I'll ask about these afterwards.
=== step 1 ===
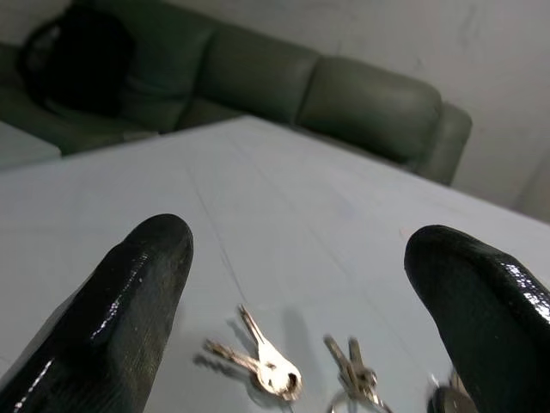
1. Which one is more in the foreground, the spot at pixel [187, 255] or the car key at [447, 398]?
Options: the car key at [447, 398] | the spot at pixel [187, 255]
the spot at pixel [187, 255]
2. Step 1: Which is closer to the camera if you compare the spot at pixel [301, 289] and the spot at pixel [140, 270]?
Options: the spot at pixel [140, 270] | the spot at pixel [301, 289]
the spot at pixel [140, 270]
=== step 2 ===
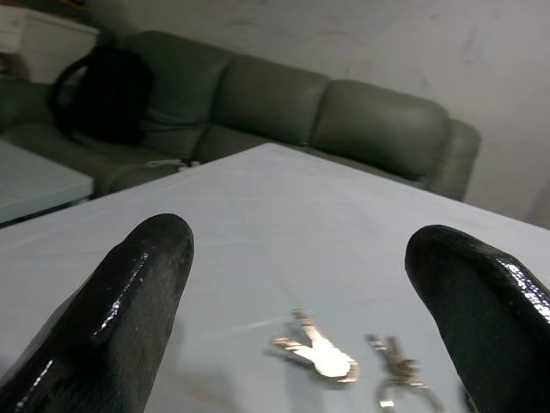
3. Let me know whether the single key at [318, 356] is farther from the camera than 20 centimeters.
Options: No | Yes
Yes
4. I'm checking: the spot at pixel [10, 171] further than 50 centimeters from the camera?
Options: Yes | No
Yes
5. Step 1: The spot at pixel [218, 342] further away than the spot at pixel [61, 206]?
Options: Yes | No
No
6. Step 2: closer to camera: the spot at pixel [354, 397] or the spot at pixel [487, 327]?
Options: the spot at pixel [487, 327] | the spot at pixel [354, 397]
the spot at pixel [487, 327]
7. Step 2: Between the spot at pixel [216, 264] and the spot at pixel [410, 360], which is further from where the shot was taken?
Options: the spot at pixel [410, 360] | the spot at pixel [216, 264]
the spot at pixel [216, 264]
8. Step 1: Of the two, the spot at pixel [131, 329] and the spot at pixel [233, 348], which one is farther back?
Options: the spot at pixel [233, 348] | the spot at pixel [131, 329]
the spot at pixel [233, 348]
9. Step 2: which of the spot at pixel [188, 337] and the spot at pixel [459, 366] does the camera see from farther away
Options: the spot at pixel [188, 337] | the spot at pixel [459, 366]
the spot at pixel [188, 337]
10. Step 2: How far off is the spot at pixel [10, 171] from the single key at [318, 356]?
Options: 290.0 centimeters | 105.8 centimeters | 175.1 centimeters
105.8 centimeters
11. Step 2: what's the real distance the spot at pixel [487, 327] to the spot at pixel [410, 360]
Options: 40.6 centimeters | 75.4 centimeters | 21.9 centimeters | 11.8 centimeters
21.9 centimeters
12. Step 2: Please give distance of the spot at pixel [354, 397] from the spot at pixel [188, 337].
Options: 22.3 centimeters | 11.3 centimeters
11.3 centimeters
